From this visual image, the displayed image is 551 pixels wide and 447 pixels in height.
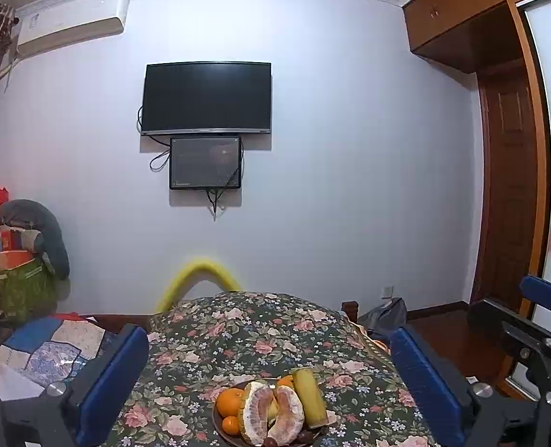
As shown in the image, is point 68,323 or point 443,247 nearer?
point 68,323

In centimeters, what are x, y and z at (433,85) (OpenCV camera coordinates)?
(120.8, -107.9, 184.6)

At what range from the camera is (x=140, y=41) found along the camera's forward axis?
1.45 metres

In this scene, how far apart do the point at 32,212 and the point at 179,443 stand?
1.62 metres

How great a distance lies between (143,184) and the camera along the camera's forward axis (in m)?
1.57

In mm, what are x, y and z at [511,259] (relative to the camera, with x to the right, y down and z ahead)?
(1734, 231, 1644)

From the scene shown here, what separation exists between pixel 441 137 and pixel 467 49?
736mm

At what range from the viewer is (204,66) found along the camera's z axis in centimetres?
148.3

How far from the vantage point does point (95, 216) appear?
1.52 meters

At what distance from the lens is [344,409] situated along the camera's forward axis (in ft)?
1.48

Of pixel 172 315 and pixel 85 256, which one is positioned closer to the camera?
pixel 172 315

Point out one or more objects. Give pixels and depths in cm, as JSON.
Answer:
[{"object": "yellow banana", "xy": [311, 397], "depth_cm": 40.8}, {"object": "brown plate", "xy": [239, 443], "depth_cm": 35.6}, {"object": "peeled pomelo", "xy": [273, 413], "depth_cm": 40.8}]

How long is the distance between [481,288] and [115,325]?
250.0 cm

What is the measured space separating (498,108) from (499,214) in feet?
2.71

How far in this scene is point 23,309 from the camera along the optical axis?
107.4cm

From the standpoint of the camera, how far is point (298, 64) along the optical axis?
1.65 metres

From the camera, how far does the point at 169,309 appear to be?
5.417 feet

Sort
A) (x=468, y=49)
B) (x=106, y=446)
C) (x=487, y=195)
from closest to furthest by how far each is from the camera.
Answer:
(x=106, y=446)
(x=468, y=49)
(x=487, y=195)
